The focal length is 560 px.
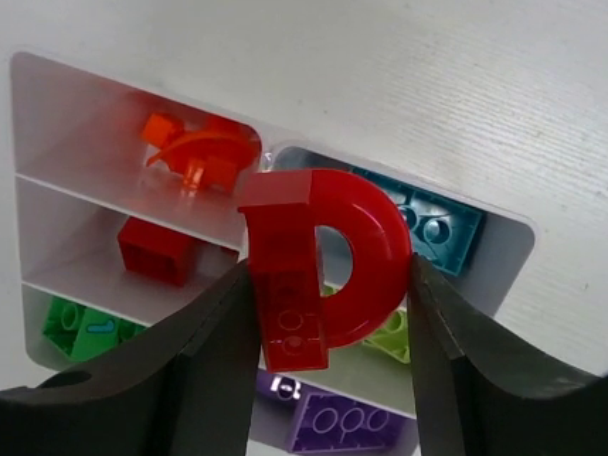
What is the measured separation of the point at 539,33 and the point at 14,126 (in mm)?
259

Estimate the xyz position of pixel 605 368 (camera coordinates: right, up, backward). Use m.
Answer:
(0.177, -0.083, -0.317)

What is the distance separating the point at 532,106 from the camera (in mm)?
301

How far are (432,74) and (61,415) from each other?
292mm

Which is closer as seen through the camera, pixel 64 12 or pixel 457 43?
pixel 457 43

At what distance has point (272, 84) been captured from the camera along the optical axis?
31.7cm

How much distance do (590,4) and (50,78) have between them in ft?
0.891

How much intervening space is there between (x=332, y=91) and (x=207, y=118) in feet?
0.232

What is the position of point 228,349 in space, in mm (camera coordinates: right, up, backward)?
(-13, -21, -98)

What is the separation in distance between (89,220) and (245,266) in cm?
18.2

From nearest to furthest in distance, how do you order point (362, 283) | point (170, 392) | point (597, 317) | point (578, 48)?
point (170, 392), point (362, 283), point (578, 48), point (597, 317)

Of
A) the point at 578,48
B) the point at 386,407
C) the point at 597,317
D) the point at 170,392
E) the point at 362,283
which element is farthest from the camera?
the point at 597,317

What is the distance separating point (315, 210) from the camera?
0.139 m

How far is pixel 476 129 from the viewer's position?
1.005ft

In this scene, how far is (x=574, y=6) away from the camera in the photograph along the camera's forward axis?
0.949 ft

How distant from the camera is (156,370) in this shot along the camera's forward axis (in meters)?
0.079

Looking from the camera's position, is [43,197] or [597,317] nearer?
[43,197]

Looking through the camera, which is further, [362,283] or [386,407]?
[386,407]

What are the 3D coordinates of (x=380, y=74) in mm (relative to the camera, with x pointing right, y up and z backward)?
(43, 86, -308)

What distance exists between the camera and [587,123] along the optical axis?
0.298 m

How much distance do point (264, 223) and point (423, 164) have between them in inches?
7.82

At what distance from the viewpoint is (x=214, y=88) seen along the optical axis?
0.321 meters

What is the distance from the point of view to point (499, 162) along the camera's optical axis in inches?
12.10
